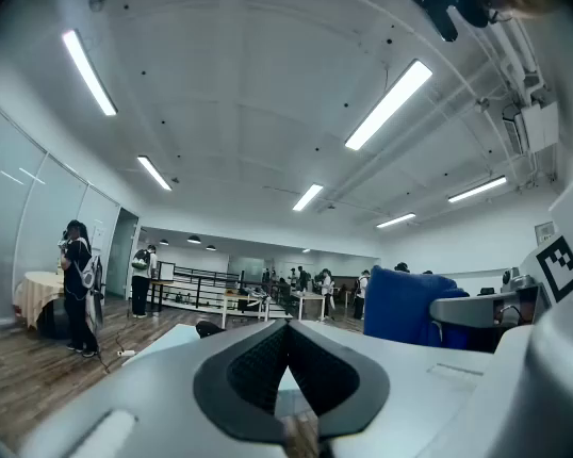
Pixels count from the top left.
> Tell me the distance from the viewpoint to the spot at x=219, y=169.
I'd estimate 3.790 meters.
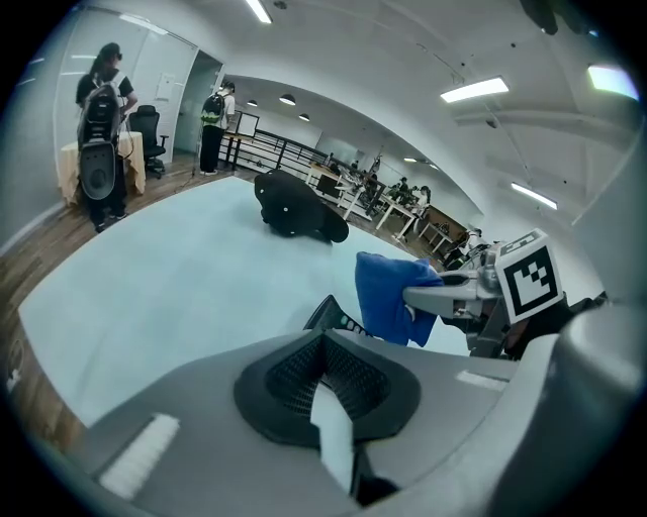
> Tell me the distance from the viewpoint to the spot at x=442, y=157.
I'd estimate 2.777 meters.
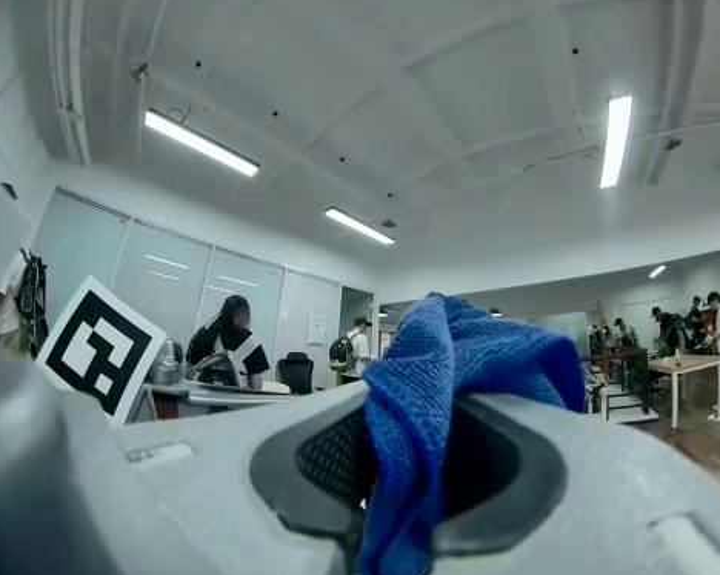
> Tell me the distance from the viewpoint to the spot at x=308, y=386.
I'd estimate 3.237 meters.
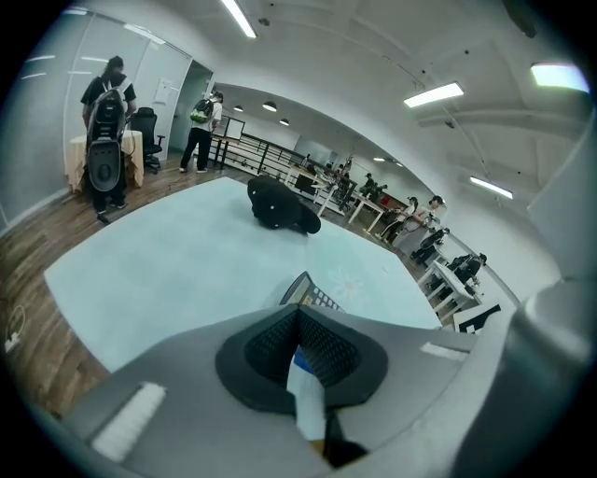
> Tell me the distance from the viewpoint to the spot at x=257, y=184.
I'd estimate 0.390 meters.
